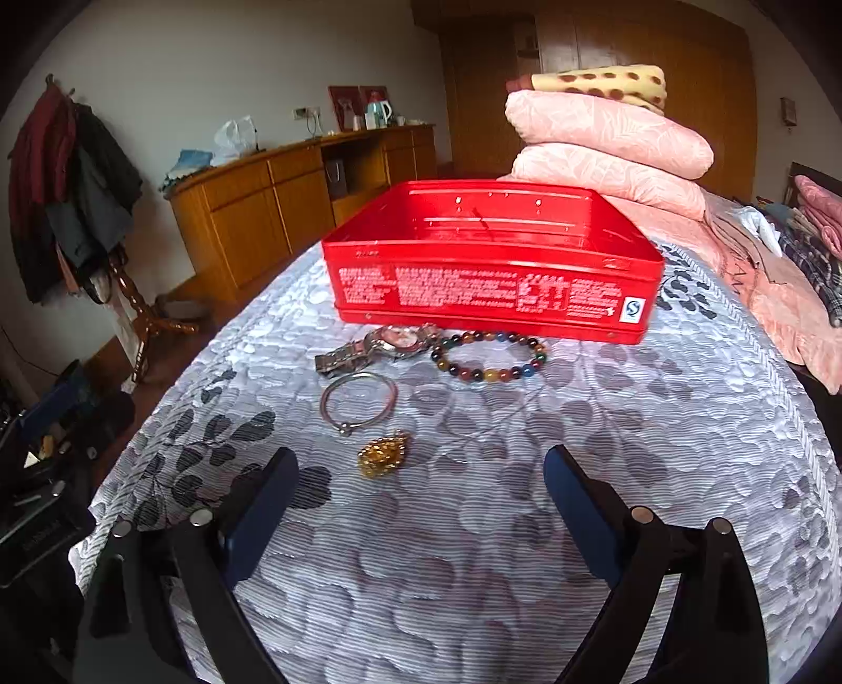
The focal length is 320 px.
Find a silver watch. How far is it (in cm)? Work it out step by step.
Position in the image: (390, 340)
Edges: (315, 363), (440, 330)
Size in the image = √((440 - 315)² + (363 - 330)²) = 129 px
Real size ≈ 8.7 cm
Depth = focal length × real size / size in the image = 320 × 8.7 / 129 = 21.6 cm
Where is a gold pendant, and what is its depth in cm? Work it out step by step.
Position in the image: (381, 454)
Edges: (358, 464), (406, 448)
Size in the image = √((406 - 358)² + (464 - 448)²) = 51 px
Real size ≈ 2.5 cm
Depth = focal length × real size / size in the image = 320 × 2.5 / 51 = 15.7 cm
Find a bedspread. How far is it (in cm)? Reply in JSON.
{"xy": [445, 569], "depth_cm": 11.2}
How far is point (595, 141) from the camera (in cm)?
66.5
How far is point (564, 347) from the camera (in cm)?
20.9
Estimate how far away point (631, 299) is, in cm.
18.1
